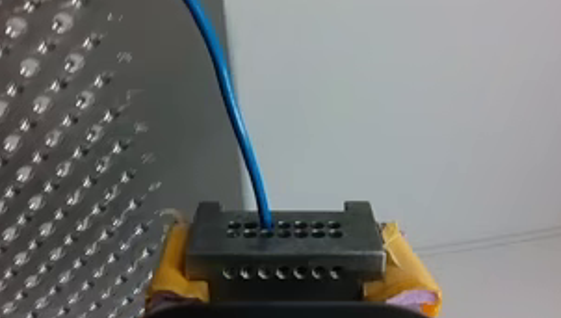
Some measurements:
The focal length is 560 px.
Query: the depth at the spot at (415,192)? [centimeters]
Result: Approx. 128.6 centimeters.
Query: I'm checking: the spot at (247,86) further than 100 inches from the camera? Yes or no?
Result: No.
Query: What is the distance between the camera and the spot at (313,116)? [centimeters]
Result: Approx. 110.7 centimeters.
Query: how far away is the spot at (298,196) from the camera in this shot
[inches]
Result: Approx. 48.5 inches.
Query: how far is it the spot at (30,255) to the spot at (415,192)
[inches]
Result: Approx. 41.9 inches.
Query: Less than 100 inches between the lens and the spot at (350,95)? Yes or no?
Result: Yes.
